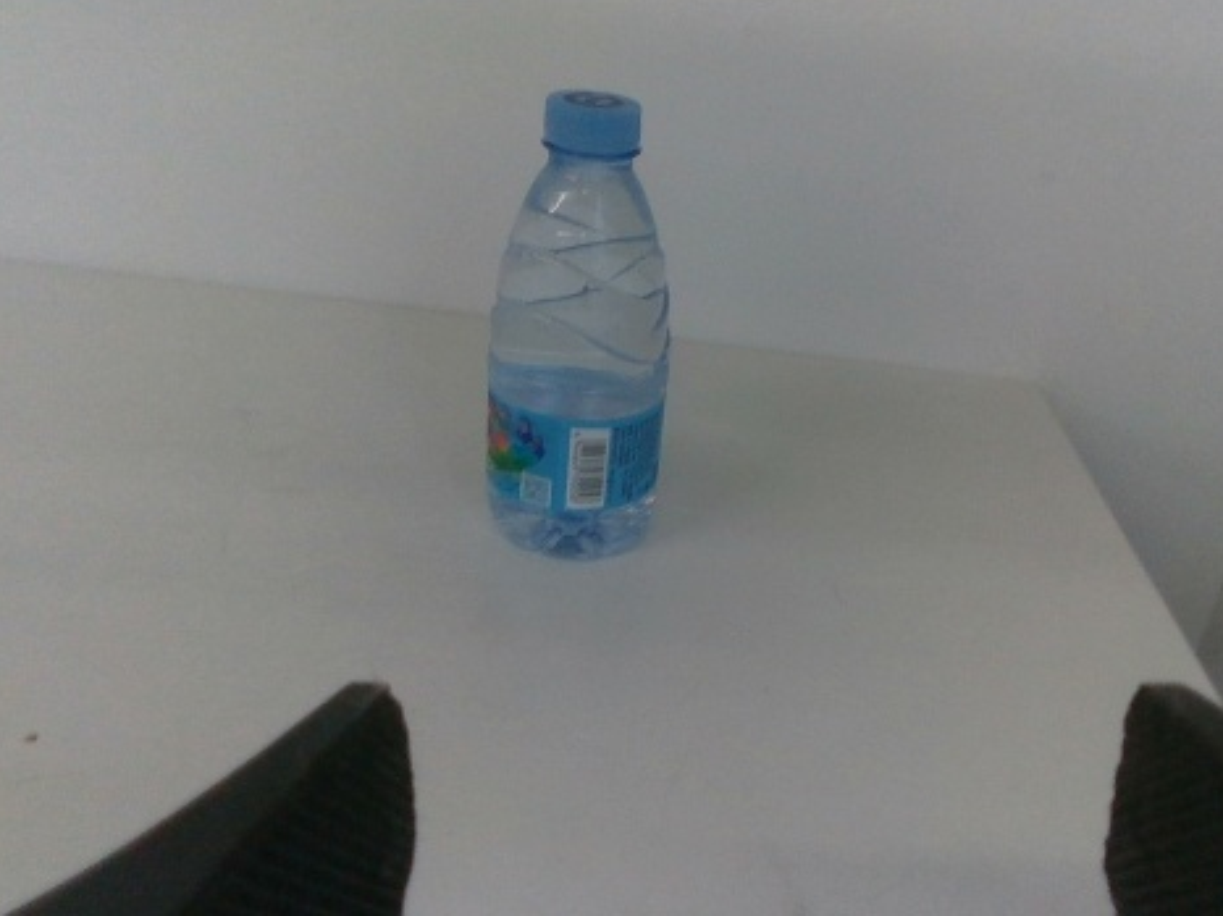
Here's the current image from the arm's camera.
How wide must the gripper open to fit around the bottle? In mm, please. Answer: 64
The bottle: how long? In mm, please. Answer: 170
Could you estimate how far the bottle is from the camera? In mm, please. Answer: 419
